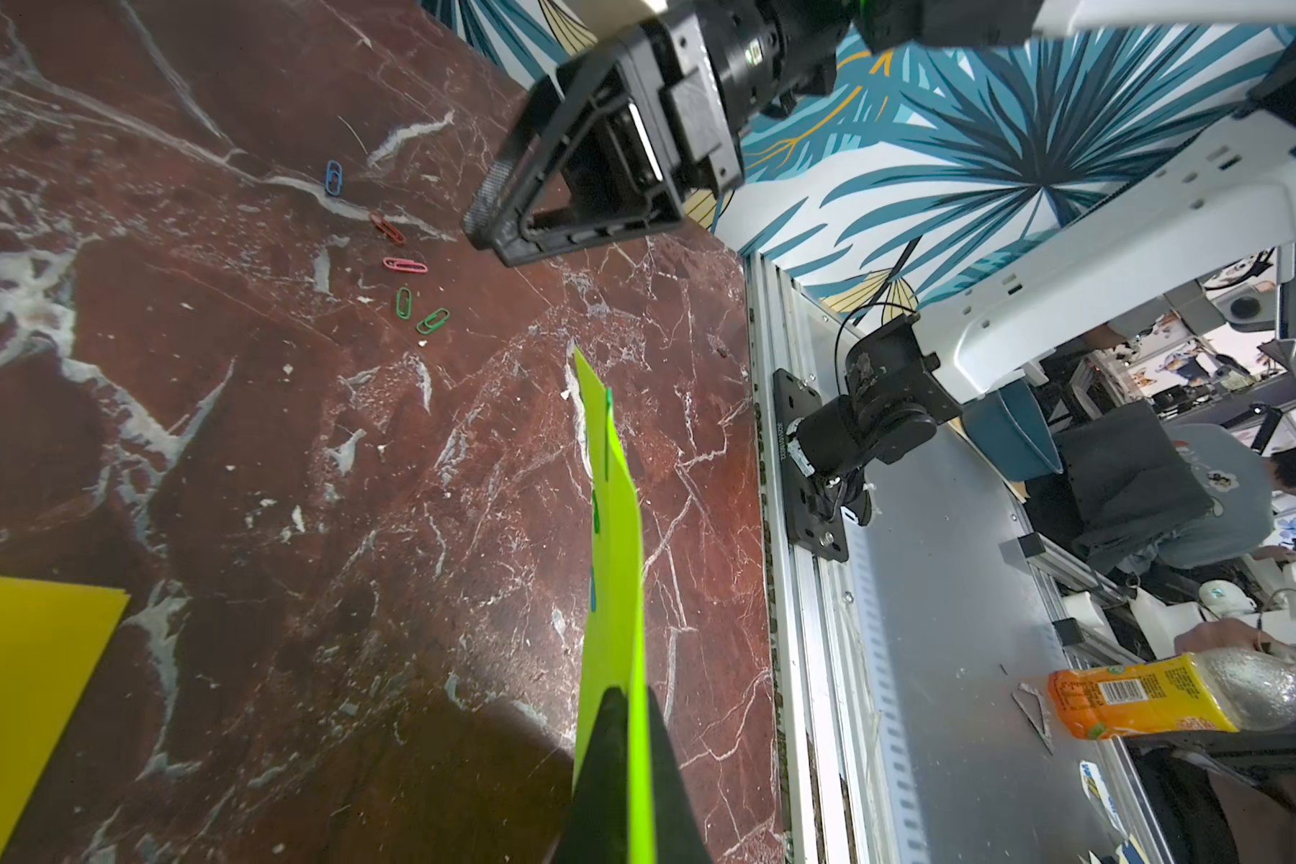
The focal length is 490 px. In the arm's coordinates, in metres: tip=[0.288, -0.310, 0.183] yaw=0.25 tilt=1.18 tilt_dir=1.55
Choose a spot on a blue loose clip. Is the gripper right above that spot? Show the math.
Blue loose clip: pixel (334, 178)
Spot straight below the gripper: (417, 761)
Error right in the image ≈ -0.131 m
Error up in the image ≈ 0.308 m
Image right, in the arm's axes = (cos(yaw), sin(yaw)) = (cos(0.25), sin(0.25)) = (0.969, 0.247)
Image up, in the arm's axes = (-sin(yaw), cos(yaw)) = (-0.247, 0.969)
Move = error right · image right + error up · image up = -0.131 · (0.969, 0.247) + 0.308 · (-0.247, 0.969) = (-0.203, 0.266) m
Goal = tip + move = (0.288, -0.310) + (-0.203, 0.266) = (0.085, -0.044) m
Length of the move = √((-0.203)² + 0.266²) = 0.335 m
Lined up (within 0.02 m)? 0.335 ≥ 0.02, so no
